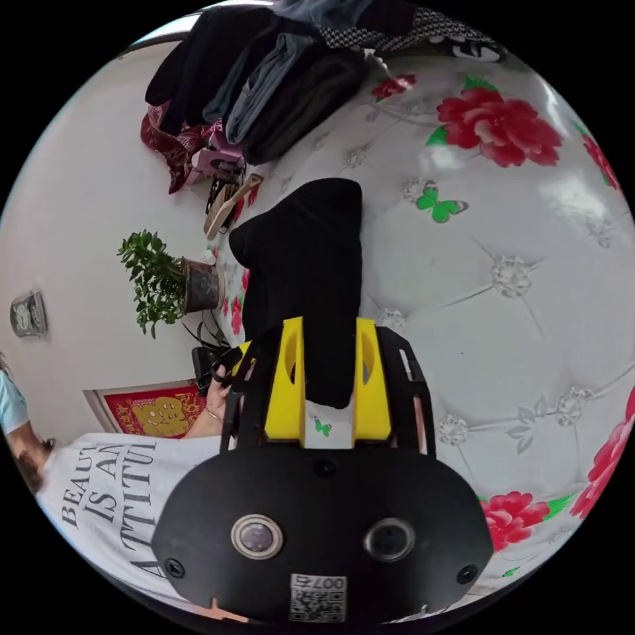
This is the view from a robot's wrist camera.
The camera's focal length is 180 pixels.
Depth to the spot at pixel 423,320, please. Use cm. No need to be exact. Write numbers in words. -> fifteen centimetres
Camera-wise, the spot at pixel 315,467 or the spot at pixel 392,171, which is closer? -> the spot at pixel 315,467
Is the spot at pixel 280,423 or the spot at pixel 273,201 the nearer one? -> the spot at pixel 280,423
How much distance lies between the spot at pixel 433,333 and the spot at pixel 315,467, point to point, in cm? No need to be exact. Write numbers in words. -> fourteen centimetres
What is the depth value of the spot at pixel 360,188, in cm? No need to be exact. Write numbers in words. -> seventeen centimetres
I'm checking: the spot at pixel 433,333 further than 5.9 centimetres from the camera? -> yes
